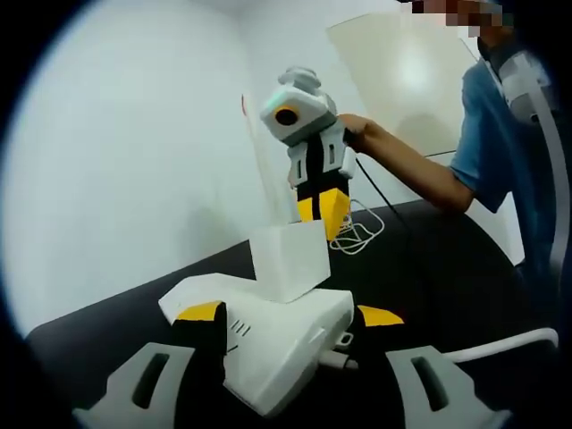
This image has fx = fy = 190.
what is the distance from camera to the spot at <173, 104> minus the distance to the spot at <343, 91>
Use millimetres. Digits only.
-94
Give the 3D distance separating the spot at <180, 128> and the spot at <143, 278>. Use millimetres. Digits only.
503
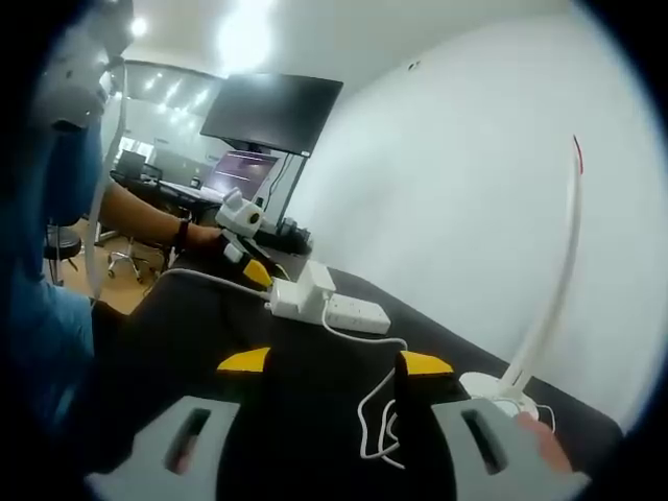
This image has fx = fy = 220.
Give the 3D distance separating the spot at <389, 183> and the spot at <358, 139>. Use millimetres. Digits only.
730
